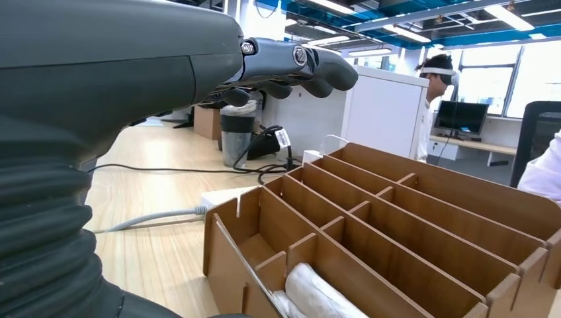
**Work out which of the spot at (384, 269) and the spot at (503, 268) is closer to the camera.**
the spot at (503, 268)

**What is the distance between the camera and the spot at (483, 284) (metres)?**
roughly 0.149 metres

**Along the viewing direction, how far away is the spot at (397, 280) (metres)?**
roughly 0.168 metres

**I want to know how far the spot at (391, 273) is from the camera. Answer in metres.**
roughly 0.172 metres

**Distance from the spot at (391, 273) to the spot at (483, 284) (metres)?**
roughly 0.046 metres

